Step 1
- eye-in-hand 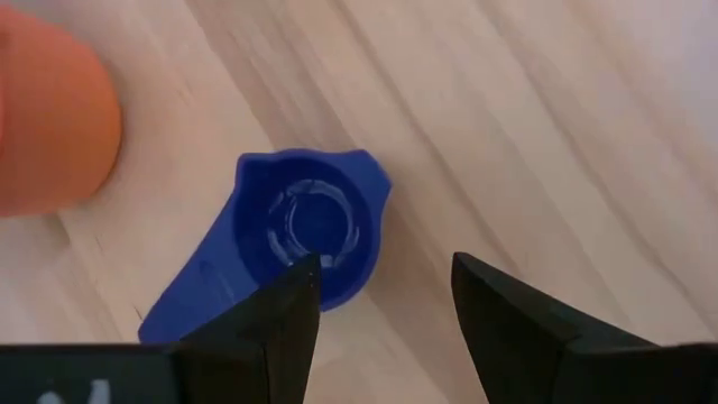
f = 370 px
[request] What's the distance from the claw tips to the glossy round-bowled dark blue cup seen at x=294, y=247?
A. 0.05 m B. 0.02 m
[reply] A. 0.05 m
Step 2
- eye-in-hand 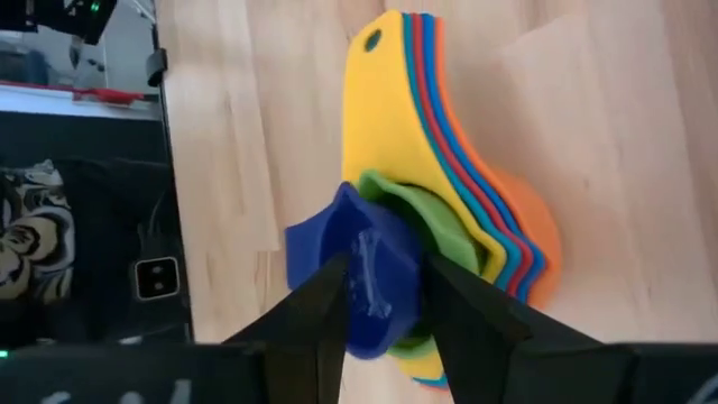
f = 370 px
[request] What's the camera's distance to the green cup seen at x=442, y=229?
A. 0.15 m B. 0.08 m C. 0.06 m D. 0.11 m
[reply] D. 0.11 m
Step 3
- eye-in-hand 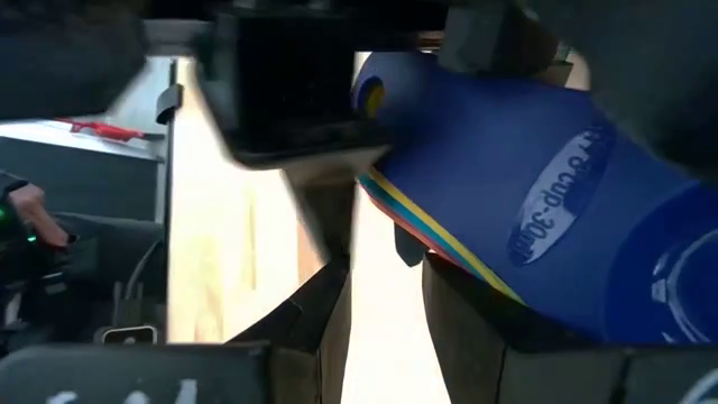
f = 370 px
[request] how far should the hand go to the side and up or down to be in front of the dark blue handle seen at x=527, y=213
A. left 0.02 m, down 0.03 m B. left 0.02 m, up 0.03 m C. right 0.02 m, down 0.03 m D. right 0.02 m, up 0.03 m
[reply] D. right 0.02 m, up 0.03 m
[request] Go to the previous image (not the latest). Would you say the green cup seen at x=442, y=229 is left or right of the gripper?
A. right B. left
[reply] A. right
